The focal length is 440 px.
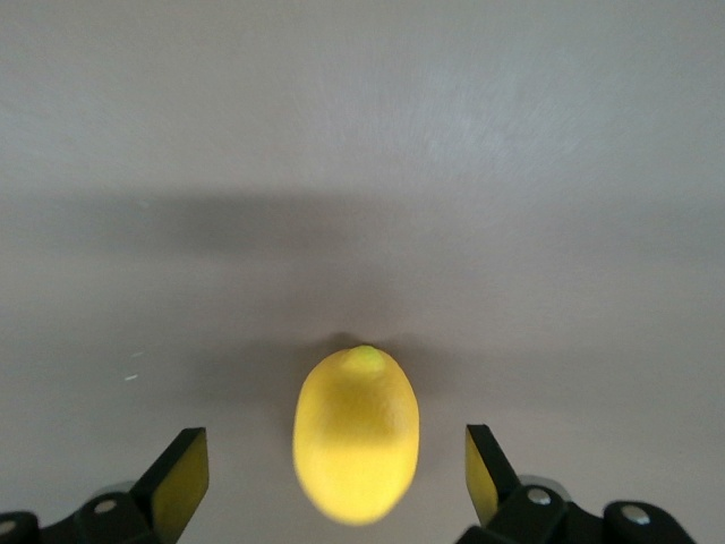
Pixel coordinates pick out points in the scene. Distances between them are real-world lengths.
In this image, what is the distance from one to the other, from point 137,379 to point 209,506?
0.09 metres

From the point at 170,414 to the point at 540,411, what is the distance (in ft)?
0.68

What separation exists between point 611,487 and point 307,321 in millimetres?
203

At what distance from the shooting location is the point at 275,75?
20.2 cm

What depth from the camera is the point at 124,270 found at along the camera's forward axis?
0.23 m

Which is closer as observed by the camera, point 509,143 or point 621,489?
point 509,143

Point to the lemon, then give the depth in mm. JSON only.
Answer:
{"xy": [357, 449], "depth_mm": 189}

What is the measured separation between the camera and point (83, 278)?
22.7cm

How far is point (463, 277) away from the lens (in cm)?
22.5

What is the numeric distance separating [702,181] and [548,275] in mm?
85

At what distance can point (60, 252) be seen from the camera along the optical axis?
0.22 m

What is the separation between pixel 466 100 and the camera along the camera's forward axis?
0.670ft

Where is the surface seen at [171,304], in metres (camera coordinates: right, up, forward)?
(-0.102, -0.016, 0.230)

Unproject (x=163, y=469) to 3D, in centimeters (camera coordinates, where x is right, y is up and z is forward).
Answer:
(-5.6, -5.4, 12.0)

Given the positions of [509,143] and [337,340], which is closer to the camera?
[509,143]

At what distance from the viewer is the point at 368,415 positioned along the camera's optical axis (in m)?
0.19

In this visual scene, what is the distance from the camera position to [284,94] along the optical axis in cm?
20.4
